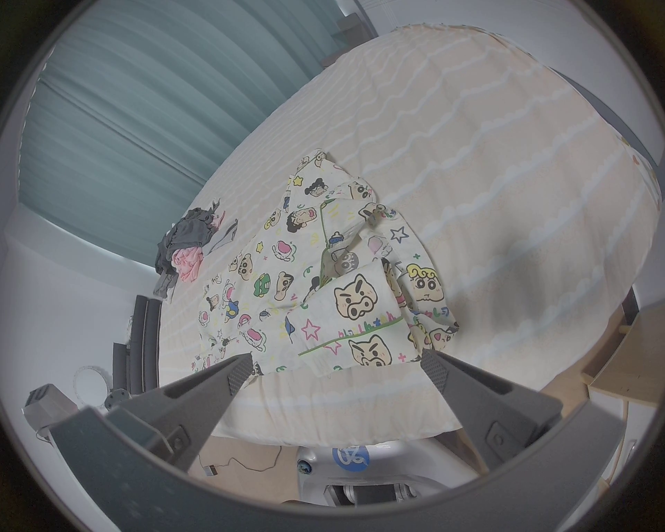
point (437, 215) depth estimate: 20.5 cm
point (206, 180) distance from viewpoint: 132.2 cm
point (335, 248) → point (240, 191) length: 55.4 cm
